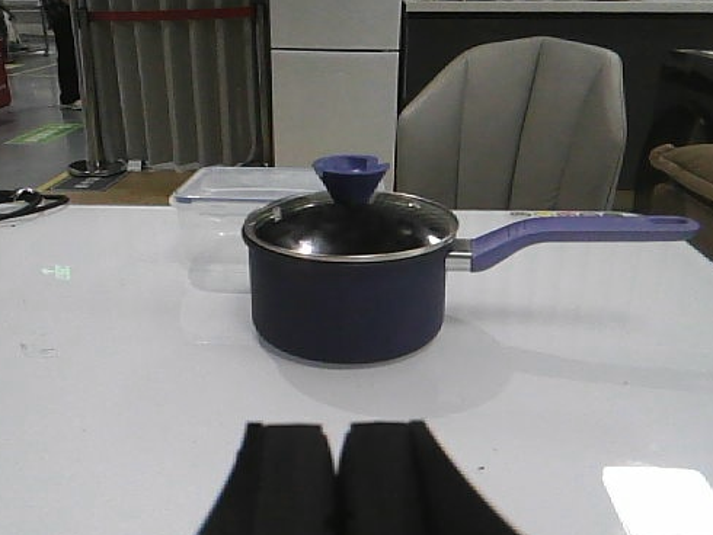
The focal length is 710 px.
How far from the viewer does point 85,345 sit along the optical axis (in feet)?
1.855

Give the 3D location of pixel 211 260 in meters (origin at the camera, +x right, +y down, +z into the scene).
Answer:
(-0.153, -0.007, 0.751)

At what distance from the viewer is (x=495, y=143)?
1614mm

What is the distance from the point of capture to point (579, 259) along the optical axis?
0.772m

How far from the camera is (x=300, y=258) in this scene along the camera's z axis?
50.9 centimetres

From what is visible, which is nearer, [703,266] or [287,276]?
[287,276]

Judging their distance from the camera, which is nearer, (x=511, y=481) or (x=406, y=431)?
(x=406, y=431)

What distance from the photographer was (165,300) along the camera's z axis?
2.139ft

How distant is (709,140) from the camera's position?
198.3 cm

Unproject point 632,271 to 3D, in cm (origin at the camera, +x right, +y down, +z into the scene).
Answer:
(27.9, 0.4, 74.5)

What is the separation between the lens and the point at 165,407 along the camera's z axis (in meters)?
0.482

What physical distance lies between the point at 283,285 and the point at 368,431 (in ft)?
1.381

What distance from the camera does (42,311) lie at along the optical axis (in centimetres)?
62.1

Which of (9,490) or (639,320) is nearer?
(9,490)

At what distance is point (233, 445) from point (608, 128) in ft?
3.842

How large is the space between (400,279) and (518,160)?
1166mm

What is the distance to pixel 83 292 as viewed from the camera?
26.00 inches

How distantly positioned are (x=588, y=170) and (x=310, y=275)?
1074 mm

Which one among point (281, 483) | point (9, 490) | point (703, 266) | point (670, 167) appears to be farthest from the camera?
point (670, 167)

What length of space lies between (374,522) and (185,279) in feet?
2.072

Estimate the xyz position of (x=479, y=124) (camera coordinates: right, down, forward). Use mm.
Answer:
(270, -316, 1607)

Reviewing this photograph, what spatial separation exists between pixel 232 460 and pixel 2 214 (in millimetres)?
574

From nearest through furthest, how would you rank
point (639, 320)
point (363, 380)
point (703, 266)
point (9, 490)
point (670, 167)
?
point (9, 490)
point (363, 380)
point (639, 320)
point (703, 266)
point (670, 167)
